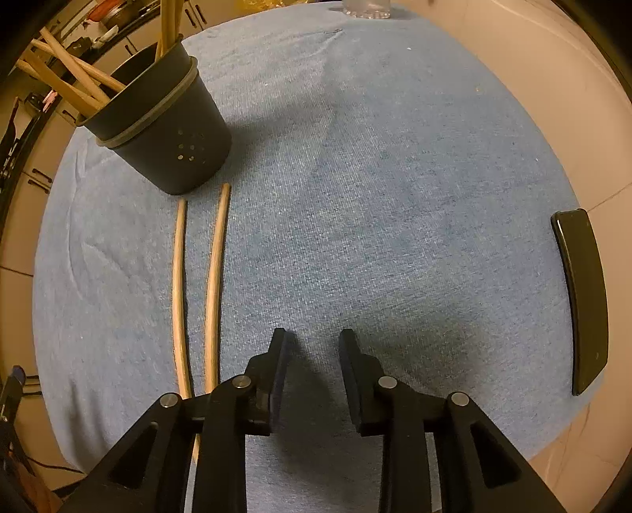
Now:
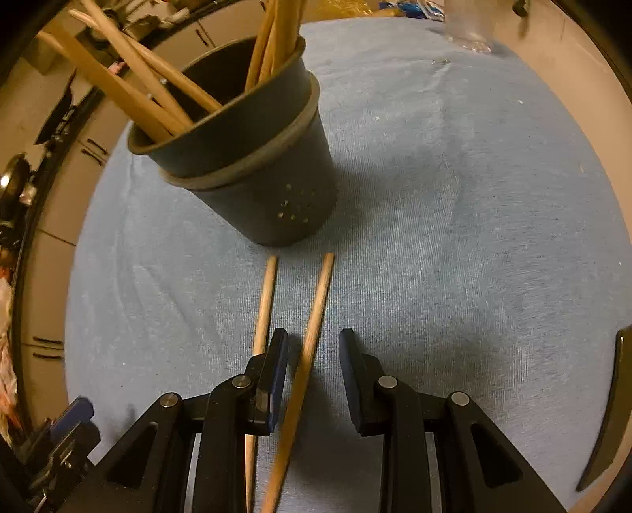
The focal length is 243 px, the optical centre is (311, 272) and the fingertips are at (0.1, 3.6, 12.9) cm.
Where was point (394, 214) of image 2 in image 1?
[276, 145]
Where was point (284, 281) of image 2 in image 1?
[194, 214]
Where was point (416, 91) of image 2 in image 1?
[304, 57]
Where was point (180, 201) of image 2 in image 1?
[116, 183]
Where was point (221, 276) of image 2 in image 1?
[148, 226]
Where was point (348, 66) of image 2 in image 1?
[250, 50]
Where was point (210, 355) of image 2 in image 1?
[145, 294]
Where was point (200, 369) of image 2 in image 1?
[138, 310]
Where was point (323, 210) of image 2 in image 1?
[217, 153]
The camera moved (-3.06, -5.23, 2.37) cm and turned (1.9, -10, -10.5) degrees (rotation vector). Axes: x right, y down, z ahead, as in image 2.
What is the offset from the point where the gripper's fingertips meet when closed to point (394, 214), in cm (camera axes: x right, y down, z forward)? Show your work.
Match in image 1: (276, 145)
Lens distortion: too large to triangulate
Estimated depth ≈ 13.6 cm
Right of the camera ≈ 4.9 cm
Down from the camera ≈ -3.4 cm
From the fingertips = (right, down, depth) - fingertips = (4.9, -3.4, 13.6) - (0.1, 3.6, 12.9) = (4.8, -7.0, 0.7) cm
Between the fingers? no
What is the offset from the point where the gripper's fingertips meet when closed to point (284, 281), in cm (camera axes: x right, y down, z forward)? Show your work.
Match in image 1: (194, 214)
Lens distortion: too large to triangulate
Estimated depth ≈ 14.1 cm
Right of the camera = (x - centre x) * depth / focal length = (284 - 311) * 14.1 / 243 = -1.6 cm
Down from the camera = (y - centre y) * depth / focal length = (281 - 272) * 14.1 / 243 = 0.5 cm
From the fingertips = (right, down, depth) - fingertips = (-1.6, 0.5, 14.1) - (0.1, 3.6, 12.9) = (-1.7, -3.1, 1.2) cm
Between the fingers? no
